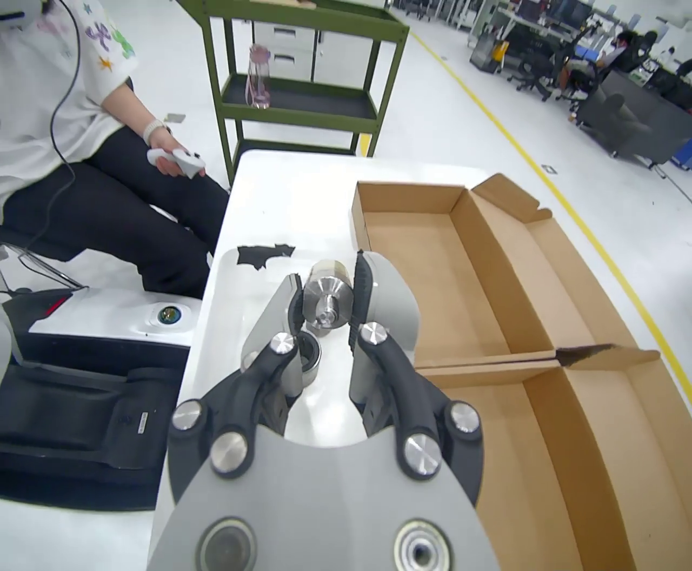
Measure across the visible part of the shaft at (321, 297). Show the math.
True size ≈ 2.2 cm
Edge pixels: (303, 297), (353, 297)
Apparent size = 353 - 303 = 50 px
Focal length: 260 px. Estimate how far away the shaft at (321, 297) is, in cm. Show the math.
Distance = focal length · true size / apparent size = 260 · 2.2 / 50 = 11.4 cm
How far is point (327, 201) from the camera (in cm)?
51.3
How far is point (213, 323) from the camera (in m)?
0.266
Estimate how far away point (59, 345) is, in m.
0.528
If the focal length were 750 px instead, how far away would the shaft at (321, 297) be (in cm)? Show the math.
Distance = focal length · true size / apparent size = 750 · 2.2 / 50 = 33.0 cm
